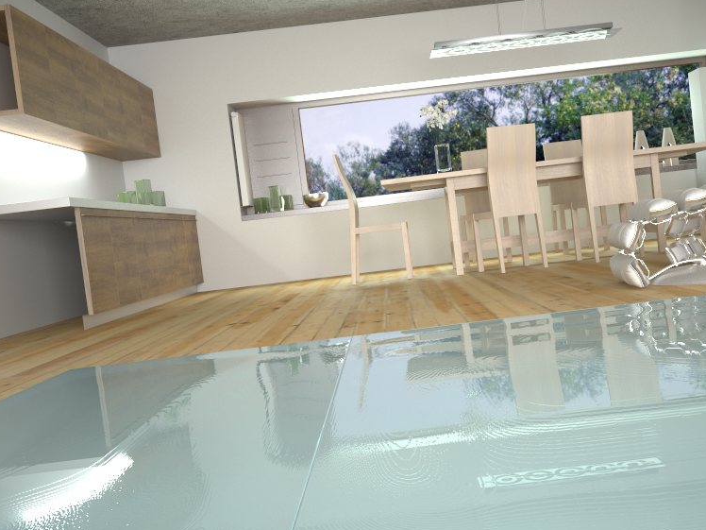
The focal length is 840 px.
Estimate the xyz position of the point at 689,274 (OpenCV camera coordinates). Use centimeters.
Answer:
(152, 4, 369)

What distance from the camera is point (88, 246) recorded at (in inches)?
207

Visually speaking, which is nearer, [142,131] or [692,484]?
[692,484]

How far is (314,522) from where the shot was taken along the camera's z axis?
1.19m

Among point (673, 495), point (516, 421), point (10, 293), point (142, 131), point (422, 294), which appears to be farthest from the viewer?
point (142, 131)

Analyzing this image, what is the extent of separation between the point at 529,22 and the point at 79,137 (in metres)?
4.34

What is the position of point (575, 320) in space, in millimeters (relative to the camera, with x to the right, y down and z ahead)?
(788, 197, 2926)

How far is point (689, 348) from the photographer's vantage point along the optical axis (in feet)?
7.02

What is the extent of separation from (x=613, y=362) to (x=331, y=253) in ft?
20.4

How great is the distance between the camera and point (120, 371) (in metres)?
3.07

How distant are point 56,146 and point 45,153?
0.23 m

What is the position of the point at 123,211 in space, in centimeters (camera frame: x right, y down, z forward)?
(-163, -38, 604)

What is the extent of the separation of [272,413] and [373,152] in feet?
22.3

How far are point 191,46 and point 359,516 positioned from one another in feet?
24.9

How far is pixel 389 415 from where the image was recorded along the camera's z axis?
1.81m

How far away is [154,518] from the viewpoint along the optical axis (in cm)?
130

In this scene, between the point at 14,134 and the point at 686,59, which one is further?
the point at 686,59

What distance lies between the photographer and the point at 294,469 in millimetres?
1478

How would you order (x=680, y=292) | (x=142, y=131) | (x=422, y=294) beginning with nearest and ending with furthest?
(x=680, y=292)
(x=422, y=294)
(x=142, y=131)

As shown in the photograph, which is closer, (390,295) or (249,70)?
(390,295)

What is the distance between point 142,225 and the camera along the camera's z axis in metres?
6.48

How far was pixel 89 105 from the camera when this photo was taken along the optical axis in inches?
251

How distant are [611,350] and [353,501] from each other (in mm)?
1214
